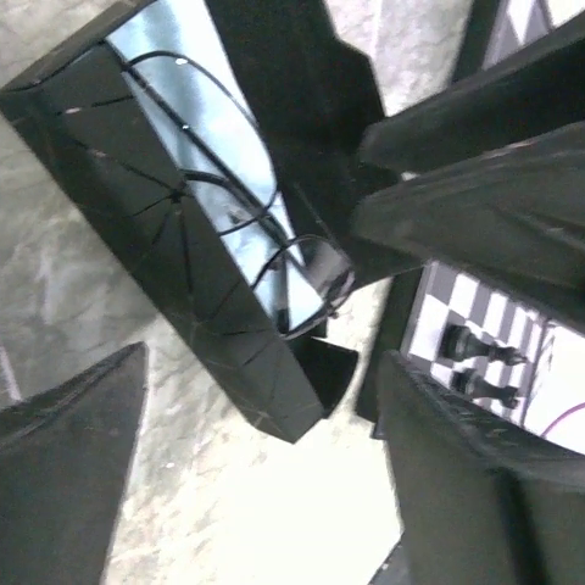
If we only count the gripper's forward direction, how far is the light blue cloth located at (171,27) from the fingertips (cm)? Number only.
7.1

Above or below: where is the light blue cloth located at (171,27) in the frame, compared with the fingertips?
above

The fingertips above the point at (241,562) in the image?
yes

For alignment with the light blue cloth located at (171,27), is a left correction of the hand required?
yes

